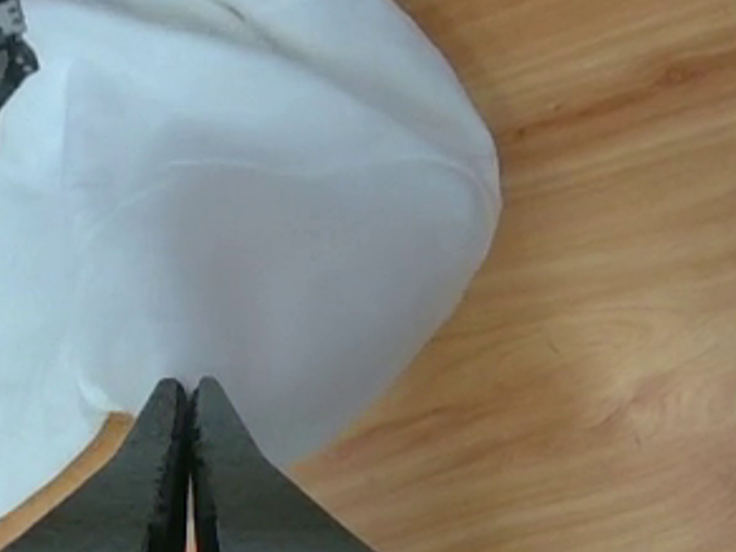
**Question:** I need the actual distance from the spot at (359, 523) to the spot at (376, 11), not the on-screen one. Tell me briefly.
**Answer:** Around 185 mm.

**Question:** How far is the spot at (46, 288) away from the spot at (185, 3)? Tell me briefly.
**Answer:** Approximately 124 mm.

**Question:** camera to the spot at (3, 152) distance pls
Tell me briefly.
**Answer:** Somewhere near 377 mm.

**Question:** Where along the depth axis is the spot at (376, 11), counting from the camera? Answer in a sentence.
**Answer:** It's 344 mm away.

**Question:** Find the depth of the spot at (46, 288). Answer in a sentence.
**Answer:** The depth is 375 mm.

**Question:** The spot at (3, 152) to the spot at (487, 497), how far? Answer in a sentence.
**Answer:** It comes to 228 mm.

